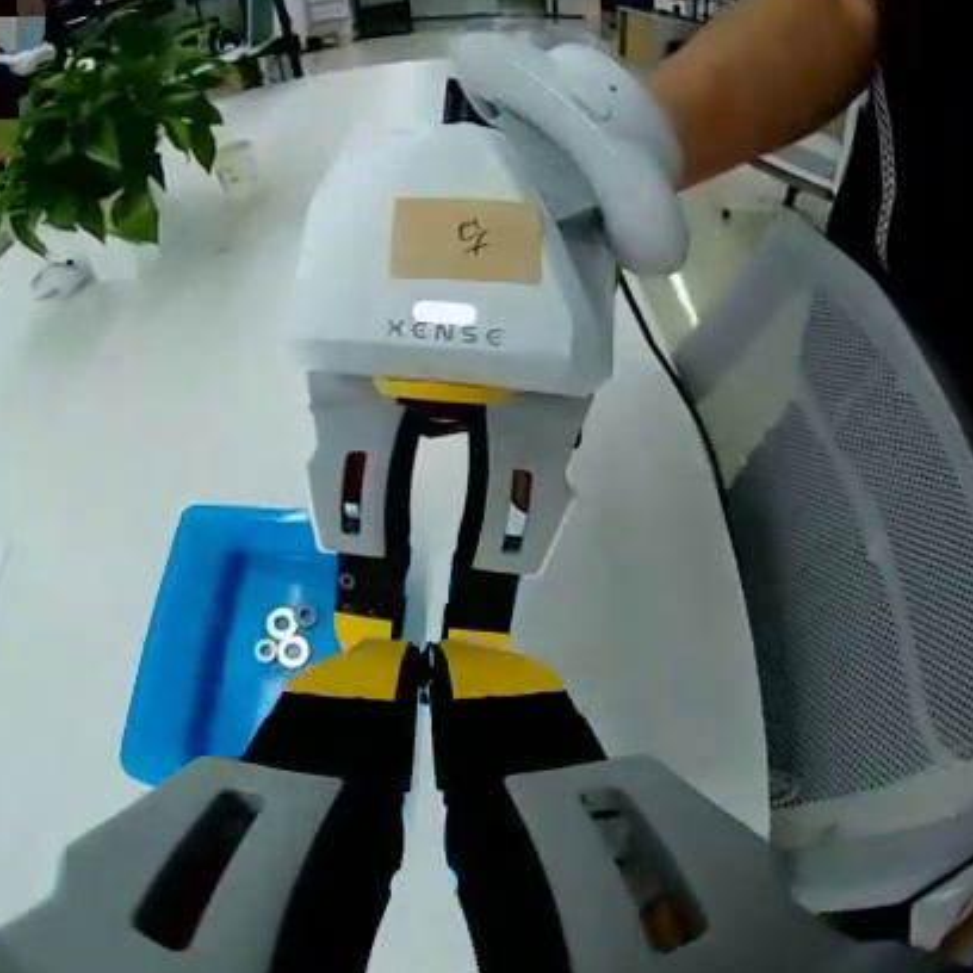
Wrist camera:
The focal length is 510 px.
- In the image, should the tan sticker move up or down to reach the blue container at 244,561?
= down
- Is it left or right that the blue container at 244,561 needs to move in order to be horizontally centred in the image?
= right
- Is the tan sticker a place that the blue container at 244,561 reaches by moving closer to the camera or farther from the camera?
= closer
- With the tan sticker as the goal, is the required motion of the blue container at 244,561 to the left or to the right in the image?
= right
